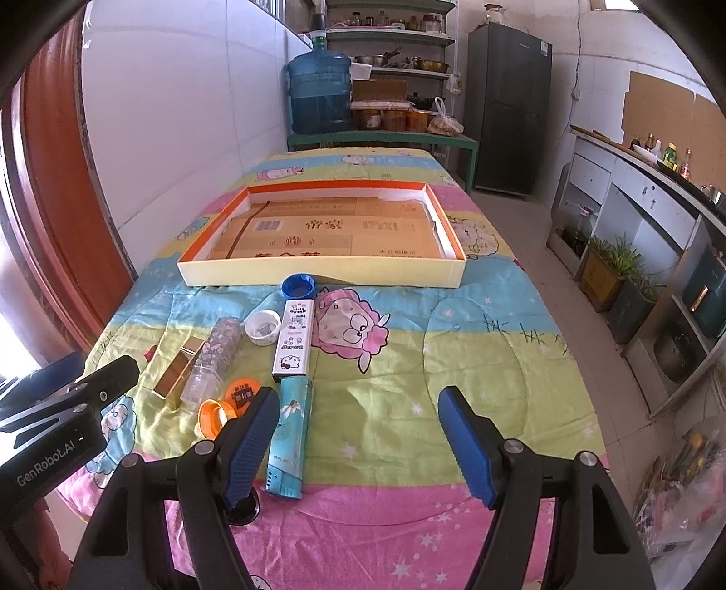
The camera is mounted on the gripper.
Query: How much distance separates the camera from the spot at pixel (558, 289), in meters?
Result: Around 1.078 m.
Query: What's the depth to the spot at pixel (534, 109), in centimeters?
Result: Around 134.8 cm.
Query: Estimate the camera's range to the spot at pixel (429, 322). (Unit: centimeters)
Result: Around 23.5 cm.
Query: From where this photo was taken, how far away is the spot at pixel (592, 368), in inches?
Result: Around 30.2 in.
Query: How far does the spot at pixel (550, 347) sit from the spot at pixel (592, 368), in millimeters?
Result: Around 916 mm.
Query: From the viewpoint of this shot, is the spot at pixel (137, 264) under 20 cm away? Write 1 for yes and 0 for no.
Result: 0
